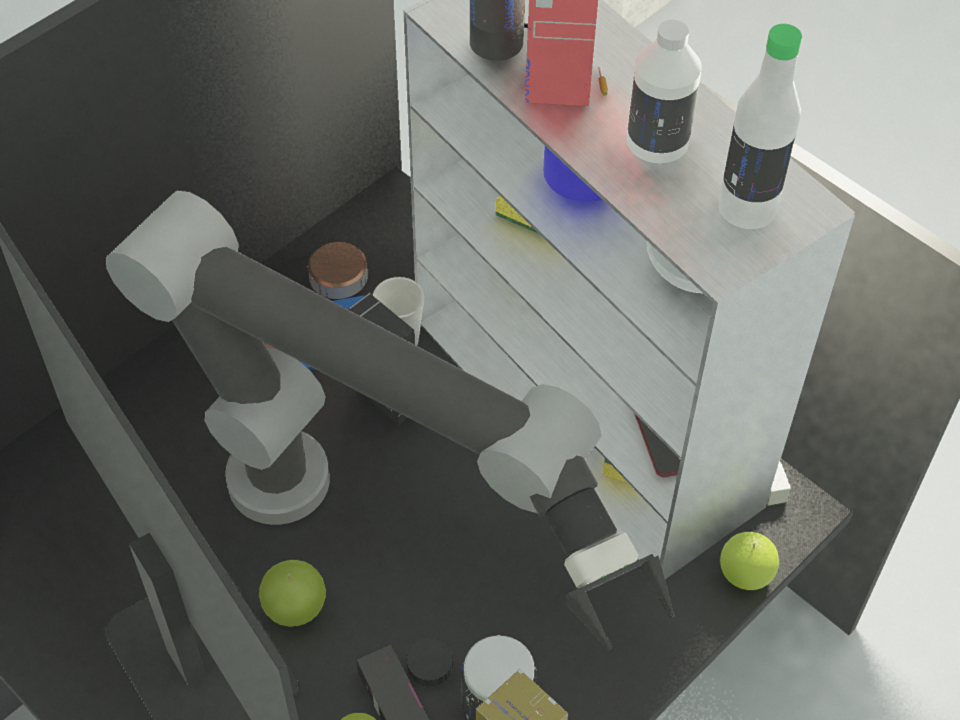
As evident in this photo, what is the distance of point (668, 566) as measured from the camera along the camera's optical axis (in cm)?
195.0

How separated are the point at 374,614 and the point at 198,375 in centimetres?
44.9

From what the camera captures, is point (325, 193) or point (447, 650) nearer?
point (447, 650)

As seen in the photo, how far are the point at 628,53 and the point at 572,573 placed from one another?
586 mm

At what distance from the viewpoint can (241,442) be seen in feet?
6.194

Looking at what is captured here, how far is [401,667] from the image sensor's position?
1.862 m

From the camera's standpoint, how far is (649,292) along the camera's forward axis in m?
1.693

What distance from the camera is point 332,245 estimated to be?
7.391 feet

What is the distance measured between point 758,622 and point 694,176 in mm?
1229

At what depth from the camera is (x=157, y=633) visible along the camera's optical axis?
75.44 inches

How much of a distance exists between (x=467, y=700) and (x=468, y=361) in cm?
53.7

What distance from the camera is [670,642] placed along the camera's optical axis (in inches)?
75.77

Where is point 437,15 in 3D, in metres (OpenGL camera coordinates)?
(-0.048, 0.387, -1.741)

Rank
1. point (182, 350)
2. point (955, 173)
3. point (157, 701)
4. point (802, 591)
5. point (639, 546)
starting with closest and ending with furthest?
point (157, 701) → point (639, 546) → point (182, 350) → point (802, 591) → point (955, 173)

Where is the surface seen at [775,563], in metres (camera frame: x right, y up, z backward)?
(0.368, -0.254, -1.932)

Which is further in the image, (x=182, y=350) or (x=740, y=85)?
(x=740, y=85)

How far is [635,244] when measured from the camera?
1.733 m
